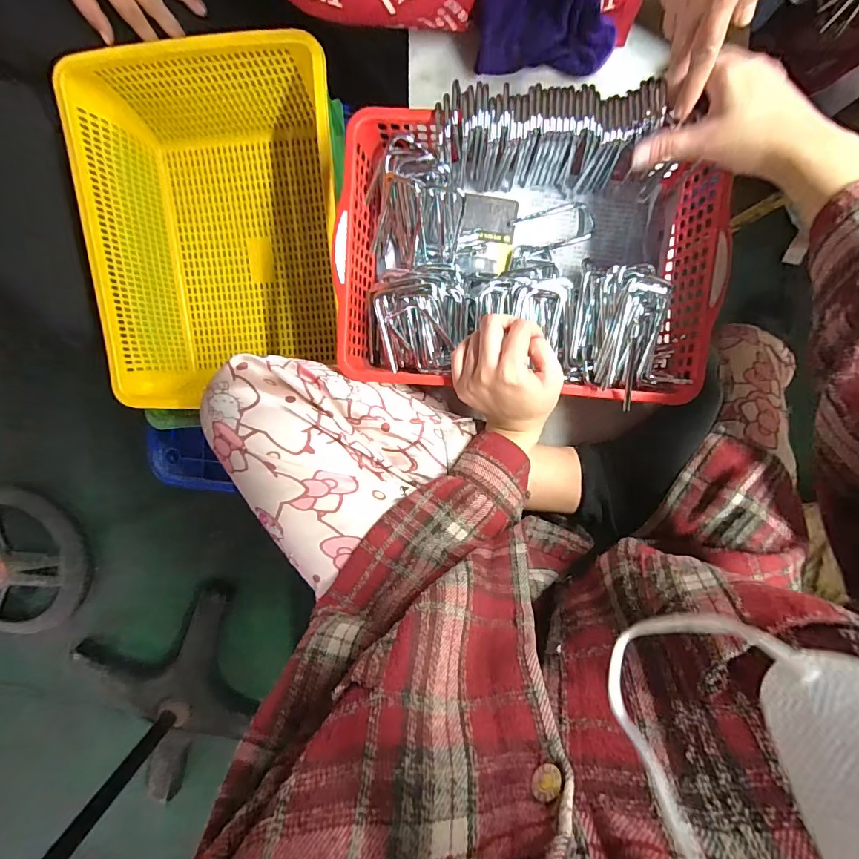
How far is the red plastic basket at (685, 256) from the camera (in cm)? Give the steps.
Edge pixels: (331, 256), (732, 256)
Actual size ≈ 42.3 cm
Apparent size = 732 - 331 = 401 px
Focal length ≈ 420 px
Depth = focal length * actual size / apparent size = 420 * 42.3 / 401 = 44.3 cm
